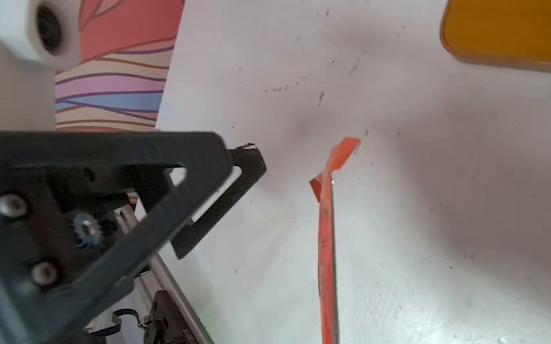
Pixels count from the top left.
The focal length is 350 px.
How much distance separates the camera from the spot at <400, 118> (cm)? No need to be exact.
21
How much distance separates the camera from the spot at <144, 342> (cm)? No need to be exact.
42
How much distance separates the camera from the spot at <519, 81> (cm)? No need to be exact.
16
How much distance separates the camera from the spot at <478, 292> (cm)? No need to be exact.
16
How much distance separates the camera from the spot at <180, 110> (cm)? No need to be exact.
48
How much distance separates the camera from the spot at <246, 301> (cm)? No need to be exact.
31
